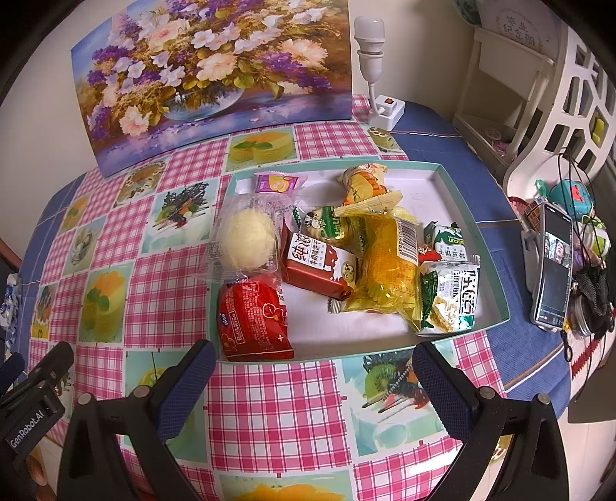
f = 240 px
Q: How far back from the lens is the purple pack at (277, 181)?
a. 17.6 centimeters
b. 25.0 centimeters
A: b
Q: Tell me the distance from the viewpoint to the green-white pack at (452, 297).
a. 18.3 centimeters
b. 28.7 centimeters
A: a
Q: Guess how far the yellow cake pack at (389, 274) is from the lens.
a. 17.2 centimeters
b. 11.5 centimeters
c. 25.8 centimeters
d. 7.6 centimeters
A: a
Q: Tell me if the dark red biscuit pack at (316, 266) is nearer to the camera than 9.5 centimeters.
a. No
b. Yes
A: a
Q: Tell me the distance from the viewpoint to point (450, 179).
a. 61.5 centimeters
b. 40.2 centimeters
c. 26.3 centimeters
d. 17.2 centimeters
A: c
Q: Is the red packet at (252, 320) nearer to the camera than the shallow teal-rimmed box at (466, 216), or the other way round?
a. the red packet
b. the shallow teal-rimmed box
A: a
